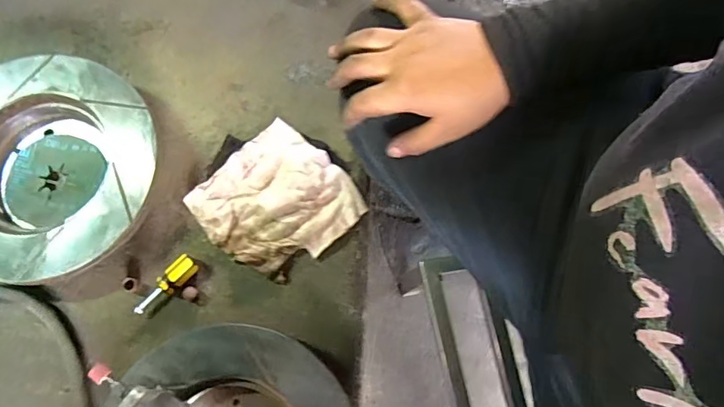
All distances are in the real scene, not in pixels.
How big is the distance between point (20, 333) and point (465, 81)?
0.519 m

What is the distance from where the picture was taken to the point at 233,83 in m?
0.584

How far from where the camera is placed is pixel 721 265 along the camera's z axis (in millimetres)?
195

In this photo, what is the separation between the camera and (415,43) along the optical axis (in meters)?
0.346

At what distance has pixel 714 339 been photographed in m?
0.194

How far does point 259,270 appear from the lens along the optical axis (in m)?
0.519

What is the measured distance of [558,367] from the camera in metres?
0.382

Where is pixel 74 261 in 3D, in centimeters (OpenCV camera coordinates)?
(-29.4, 5.9, 47.6)

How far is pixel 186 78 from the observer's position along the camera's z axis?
22.88 inches

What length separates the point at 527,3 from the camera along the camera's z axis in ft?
3.057

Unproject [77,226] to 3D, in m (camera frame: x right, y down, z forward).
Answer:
(-0.295, 0.024, 0.484)

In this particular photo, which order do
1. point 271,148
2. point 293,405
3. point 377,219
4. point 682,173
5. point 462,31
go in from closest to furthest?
1. point 682,173
2. point 462,31
3. point 293,405
4. point 271,148
5. point 377,219

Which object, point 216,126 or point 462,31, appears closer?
point 462,31

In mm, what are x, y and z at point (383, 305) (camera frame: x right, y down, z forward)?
(33, 162, 761)

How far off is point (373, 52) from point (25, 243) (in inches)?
16.17

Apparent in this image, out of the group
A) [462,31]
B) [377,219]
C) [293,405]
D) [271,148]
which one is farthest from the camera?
[377,219]

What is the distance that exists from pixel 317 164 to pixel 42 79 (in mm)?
325

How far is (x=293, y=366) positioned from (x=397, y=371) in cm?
31.1

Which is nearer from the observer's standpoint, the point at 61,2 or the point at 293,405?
the point at 293,405

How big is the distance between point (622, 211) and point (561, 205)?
0.534ft

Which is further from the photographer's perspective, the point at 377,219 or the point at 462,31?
the point at 377,219

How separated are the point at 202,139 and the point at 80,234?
0.169 metres

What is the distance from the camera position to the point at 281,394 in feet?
1.512
